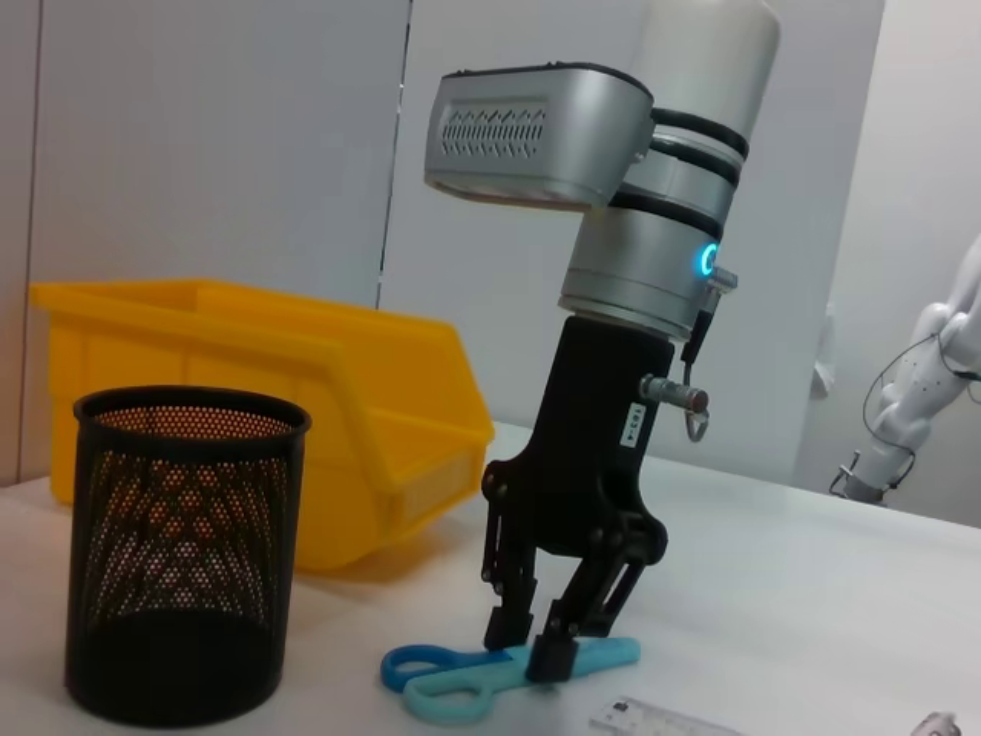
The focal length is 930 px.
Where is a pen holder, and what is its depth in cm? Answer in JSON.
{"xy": [184, 552], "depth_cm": 32.0}
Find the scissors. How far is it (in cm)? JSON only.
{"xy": [460, 683], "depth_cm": 37.3}
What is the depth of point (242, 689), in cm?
34.0
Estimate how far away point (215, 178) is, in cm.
65.6
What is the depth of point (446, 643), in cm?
41.5
